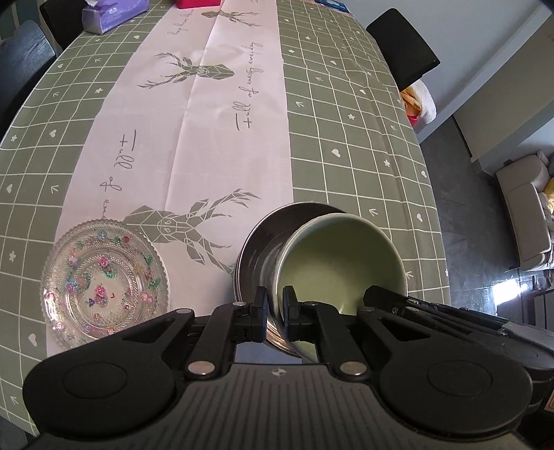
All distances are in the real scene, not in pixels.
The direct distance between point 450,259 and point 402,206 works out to 1388 mm.
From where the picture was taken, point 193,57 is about 377 mm away.
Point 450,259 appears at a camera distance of 1398 mm.
